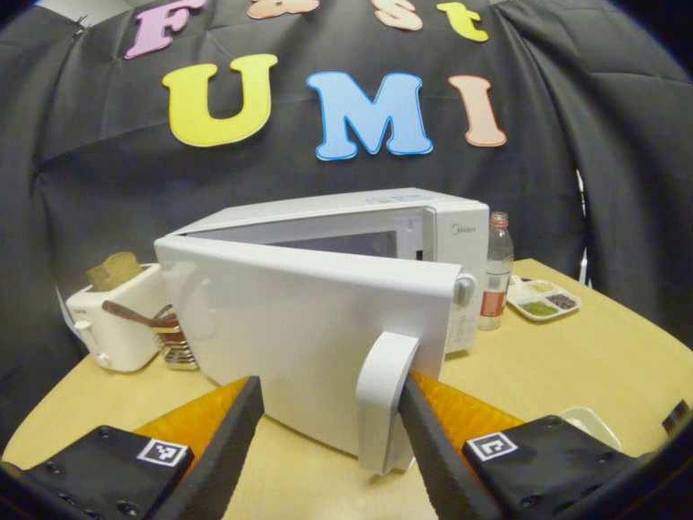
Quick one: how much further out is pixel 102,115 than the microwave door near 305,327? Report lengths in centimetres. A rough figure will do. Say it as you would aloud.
Thirty-five centimetres.
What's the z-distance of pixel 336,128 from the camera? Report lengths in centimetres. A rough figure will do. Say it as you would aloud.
Seventy-six centimetres.
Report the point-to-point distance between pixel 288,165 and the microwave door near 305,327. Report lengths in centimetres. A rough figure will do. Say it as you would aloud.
Sixty-nine centimetres.
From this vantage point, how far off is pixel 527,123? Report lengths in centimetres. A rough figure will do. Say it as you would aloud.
Eighty-five centimetres.
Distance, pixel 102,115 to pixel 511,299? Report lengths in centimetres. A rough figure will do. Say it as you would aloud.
One hundred thirty centimetres.
